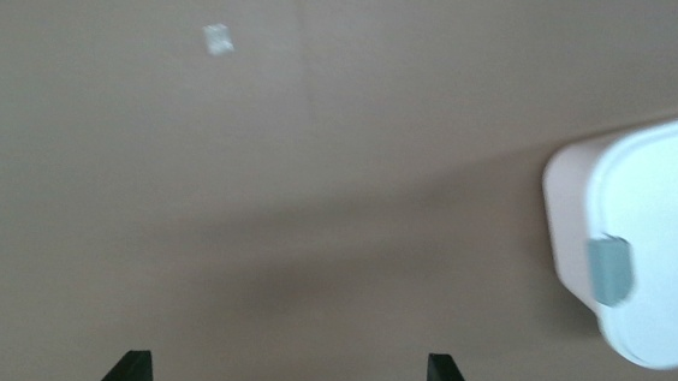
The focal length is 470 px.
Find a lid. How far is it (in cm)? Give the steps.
Position in the image: (644, 188)
Opposite edges: (643, 130), (643, 364)
Size in the image = 364 − 130 = 234 px
Actual size ≈ 22.6 cm
Depth = focal length × actual size ÷ size in the image = 470 × 22.6 ÷ 234 = 45.4 cm
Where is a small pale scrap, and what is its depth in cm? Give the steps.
Position in the image: (216, 33)
Opposite edges: (214, 25), (222, 54)
Size in the image = √((222 − 214)² + (54 − 25)²) = 30 px
Actual size ≈ 3.2 cm
Depth = focal length × actual size ÷ size in the image = 470 × 3.2 ÷ 30 = 50.1 cm
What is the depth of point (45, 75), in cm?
51.2
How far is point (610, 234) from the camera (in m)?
0.420
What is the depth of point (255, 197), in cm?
55.0
